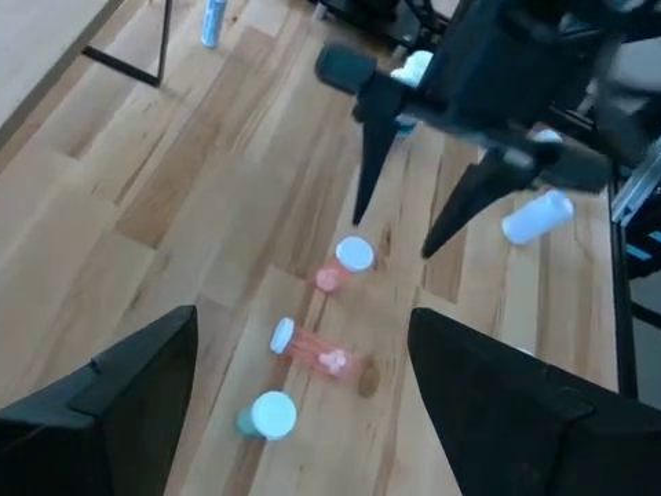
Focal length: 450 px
How far apart sideways are the gripper tips and the pink bottle at pixel (x=353, y=261), and in what direction, in cm? Count right as positive.
=> 4.9
Compute the depth of the pink bottle at pixel (x=353, y=261) in camera coordinates. I need it in cm.
=> 33.1
